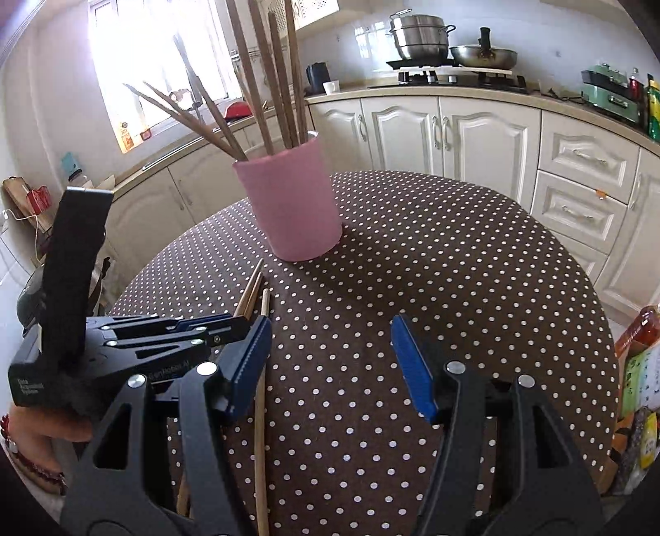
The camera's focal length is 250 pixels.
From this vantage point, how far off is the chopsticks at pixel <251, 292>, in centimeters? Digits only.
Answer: 22.3
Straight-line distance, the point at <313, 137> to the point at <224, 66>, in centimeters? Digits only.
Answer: 175.3
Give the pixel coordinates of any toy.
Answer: No toy visible
